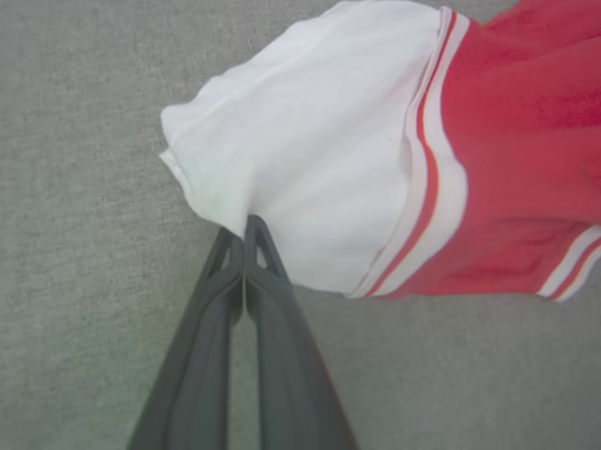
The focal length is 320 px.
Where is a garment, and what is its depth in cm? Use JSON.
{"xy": [527, 167], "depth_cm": 12.6}
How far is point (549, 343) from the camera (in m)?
0.138
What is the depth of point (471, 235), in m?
0.122
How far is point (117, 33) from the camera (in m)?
0.154
